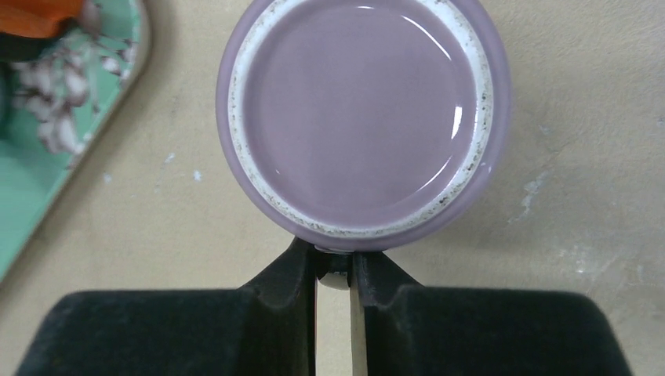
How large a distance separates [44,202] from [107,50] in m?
0.11

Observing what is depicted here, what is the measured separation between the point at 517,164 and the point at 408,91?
0.10m

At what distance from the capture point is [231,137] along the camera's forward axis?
0.319 feet

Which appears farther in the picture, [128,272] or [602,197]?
[128,272]

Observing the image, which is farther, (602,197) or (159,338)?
(602,197)

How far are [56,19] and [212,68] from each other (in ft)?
0.29

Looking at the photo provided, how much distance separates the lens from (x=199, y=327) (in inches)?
1.26

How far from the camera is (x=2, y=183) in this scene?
24.6 centimetres

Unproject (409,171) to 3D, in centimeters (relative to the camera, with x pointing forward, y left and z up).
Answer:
(9.5, -2.0, 0.6)

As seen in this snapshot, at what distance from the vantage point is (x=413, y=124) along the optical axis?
0.305 ft

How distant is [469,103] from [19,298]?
1.196 ft

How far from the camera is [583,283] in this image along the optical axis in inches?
6.65

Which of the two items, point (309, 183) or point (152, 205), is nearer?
point (309, 183)

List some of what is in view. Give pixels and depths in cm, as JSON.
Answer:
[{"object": "lilac mug", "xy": [360, 110], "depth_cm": 9.4}]

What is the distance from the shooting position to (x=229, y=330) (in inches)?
1.35

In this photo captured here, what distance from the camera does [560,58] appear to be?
5.97 inches

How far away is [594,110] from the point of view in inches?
6.01

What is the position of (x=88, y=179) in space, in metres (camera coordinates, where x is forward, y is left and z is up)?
(0.232, 0.173, 0.010)
